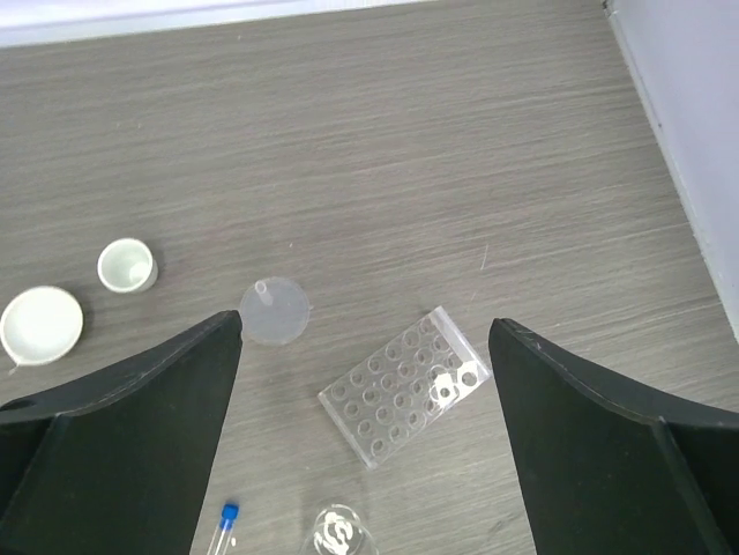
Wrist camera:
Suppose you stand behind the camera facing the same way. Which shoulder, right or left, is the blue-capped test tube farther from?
right
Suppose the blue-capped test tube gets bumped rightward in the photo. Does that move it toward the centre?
yes
